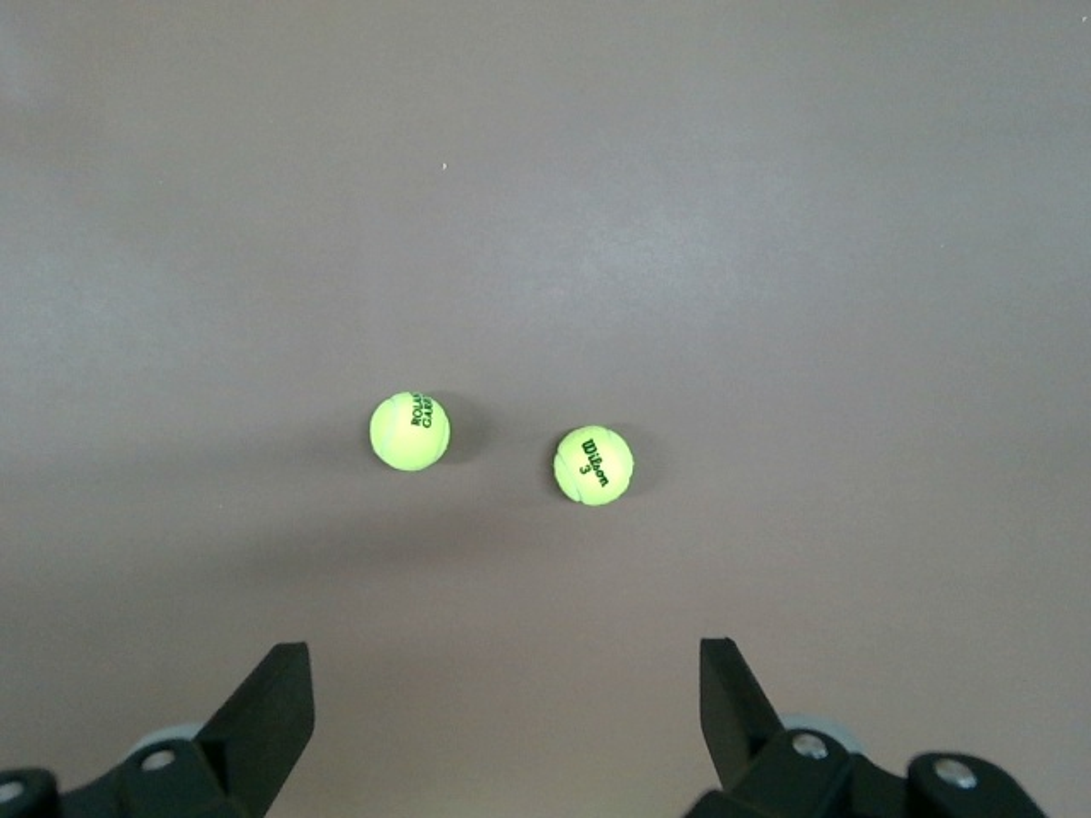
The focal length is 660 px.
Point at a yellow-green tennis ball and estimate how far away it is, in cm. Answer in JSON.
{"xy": [411, 426], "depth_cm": 53.9}
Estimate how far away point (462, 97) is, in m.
0.571
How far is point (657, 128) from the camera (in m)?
0.577
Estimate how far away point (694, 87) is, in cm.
57.4
